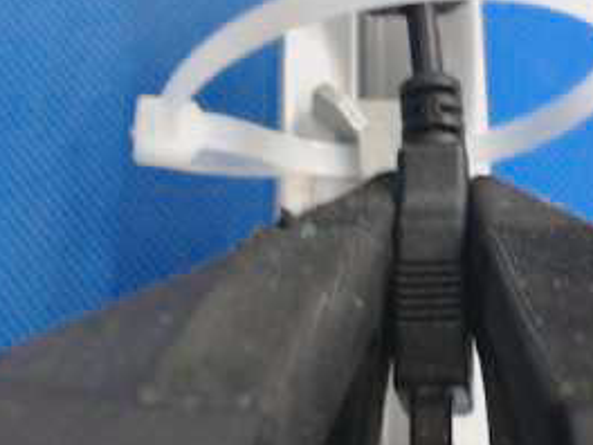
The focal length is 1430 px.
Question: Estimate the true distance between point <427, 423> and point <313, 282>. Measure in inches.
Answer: approximately 1.7 in

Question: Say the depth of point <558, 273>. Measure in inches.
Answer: approximately 4.1 in

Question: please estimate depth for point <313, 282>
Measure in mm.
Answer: approximately 102 mm

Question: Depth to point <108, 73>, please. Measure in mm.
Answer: approximately 228 mm

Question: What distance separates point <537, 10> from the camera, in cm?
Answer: approximately 24.1 cm

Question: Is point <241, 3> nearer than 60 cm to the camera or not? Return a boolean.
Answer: true

